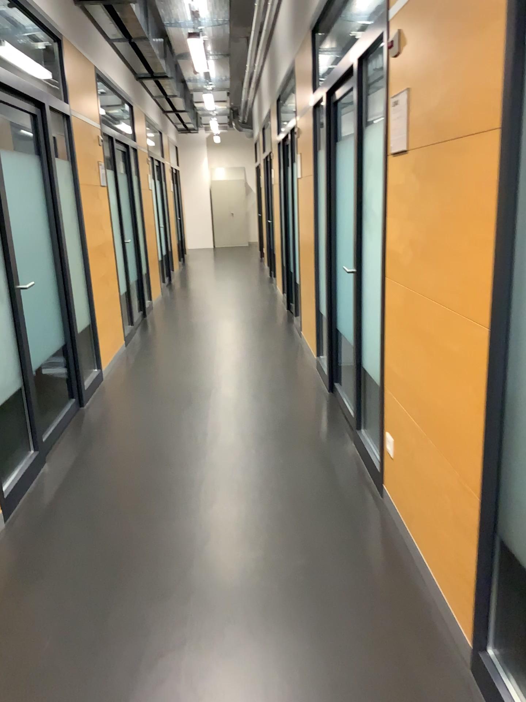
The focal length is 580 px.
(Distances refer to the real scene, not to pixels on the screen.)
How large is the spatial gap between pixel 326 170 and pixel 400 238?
1.84 metres

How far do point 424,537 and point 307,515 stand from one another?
72cm

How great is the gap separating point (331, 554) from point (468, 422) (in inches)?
39.0

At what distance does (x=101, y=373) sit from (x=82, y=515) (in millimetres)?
2220

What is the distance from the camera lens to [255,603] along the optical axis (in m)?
2.13

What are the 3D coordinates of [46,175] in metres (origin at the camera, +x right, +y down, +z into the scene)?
(-1.43, -1.12, 3.88)

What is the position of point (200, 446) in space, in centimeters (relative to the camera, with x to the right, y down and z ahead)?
(-37, 62, 348)

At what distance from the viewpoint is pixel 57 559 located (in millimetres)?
2430

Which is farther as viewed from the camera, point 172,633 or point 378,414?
point 378,414

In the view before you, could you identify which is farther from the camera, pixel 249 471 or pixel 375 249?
pixel 249 471

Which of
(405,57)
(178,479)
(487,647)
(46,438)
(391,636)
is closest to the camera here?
(487,647)

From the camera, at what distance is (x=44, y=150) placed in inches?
154

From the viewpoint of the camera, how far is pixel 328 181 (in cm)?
388

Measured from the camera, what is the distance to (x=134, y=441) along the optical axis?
360cm

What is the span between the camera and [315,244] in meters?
4.50

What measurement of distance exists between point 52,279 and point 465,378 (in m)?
2.96

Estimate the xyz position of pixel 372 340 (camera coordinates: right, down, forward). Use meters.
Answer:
(0.54, -0.02, 2.83)

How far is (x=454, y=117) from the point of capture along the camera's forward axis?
1.66 metres

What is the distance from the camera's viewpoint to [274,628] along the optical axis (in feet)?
6.57

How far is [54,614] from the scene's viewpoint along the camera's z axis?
210 centimetres

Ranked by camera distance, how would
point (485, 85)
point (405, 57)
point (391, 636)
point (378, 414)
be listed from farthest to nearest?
point (378, 414) → point (405, 57) → point (391, 636) → point (485, 85)

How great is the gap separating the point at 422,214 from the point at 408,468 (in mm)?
1006

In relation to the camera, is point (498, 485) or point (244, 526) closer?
point (498, 485)
